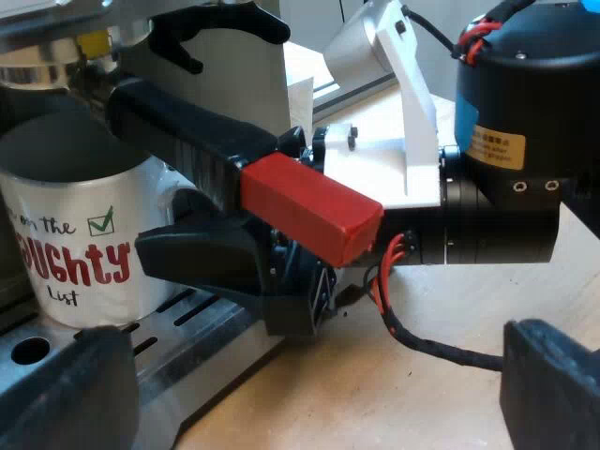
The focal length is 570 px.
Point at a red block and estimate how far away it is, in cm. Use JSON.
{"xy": [310, 206], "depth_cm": 17.6}
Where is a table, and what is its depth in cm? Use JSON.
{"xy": [376, 404], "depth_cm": 35.0}
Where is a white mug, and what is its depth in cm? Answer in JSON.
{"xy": [75, 245], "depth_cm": 27.2}
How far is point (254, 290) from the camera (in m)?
0.24
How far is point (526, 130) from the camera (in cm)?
21.7
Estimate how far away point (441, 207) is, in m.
0.25
